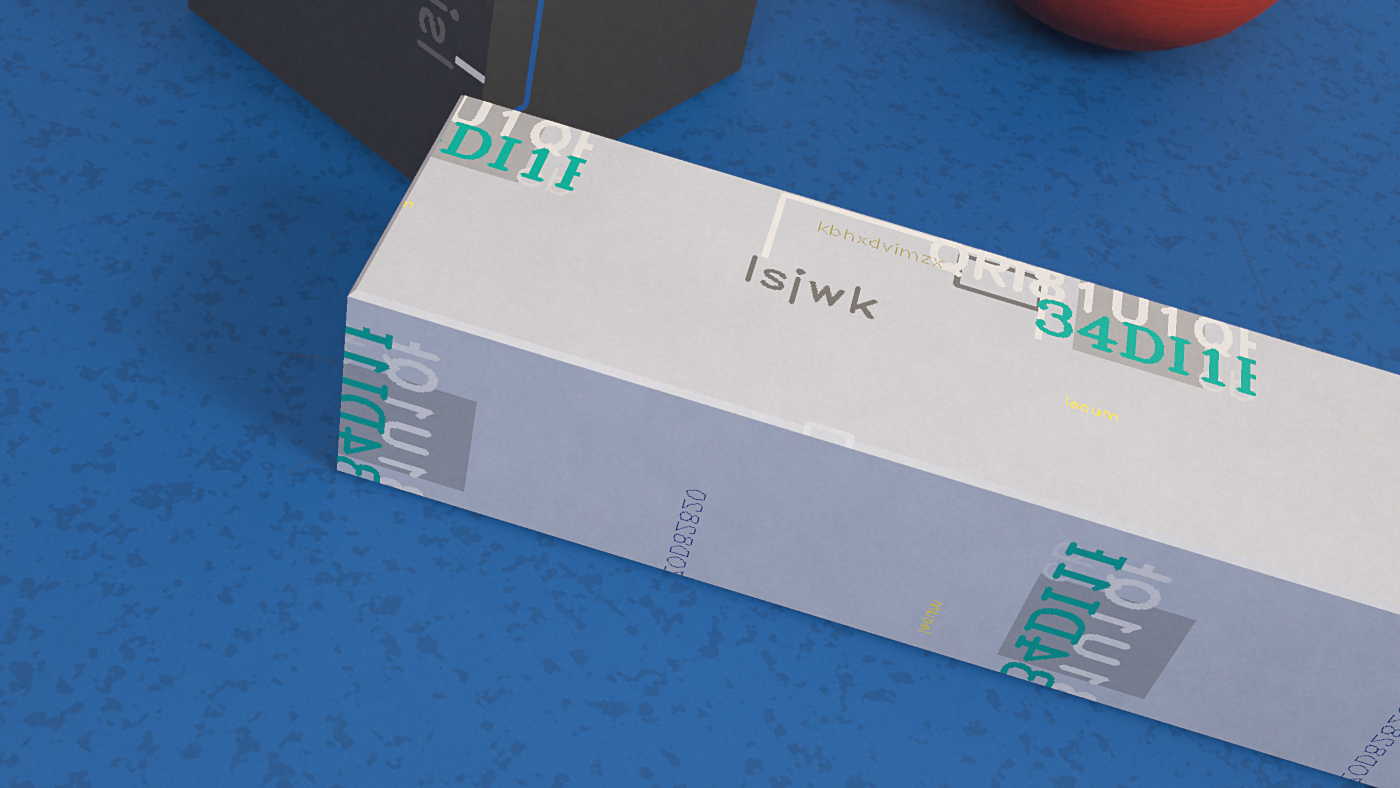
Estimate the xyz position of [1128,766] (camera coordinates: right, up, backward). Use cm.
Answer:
(6.0, -5.2, -25.0)

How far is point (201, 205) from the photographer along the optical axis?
0.291 meters

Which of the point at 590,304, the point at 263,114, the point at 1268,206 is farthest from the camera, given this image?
the point at 1268,206

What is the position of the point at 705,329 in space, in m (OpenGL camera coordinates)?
(0.001, 0.009, -0.240)

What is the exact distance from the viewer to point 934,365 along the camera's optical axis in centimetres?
24.4

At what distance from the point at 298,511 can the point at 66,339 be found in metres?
0.047

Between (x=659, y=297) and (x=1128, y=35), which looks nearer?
(x=659, y=297)

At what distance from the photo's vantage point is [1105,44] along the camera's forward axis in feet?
1.184

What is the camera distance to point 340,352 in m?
0.275

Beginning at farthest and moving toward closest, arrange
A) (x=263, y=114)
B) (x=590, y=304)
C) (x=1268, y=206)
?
(x=1268, y=206) → (x=263, y=114) → (x=590, y=304)

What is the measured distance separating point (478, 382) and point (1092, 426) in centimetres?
8.3

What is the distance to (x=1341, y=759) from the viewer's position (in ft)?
0.826

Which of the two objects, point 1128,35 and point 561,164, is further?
point 1128,35

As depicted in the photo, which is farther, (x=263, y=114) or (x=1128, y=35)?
(x=1128, y=35)

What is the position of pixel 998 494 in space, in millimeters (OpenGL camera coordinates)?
(39, -13, -231)

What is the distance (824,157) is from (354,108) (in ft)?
0.285

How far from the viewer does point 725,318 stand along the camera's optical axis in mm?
242

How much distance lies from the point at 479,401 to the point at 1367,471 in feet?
0.403

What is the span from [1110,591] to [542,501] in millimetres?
80

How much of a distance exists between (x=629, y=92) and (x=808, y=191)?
0.122 ft

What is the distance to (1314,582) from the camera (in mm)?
230

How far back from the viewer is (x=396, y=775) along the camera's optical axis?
227 mm

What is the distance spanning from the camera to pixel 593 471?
0.806 feet
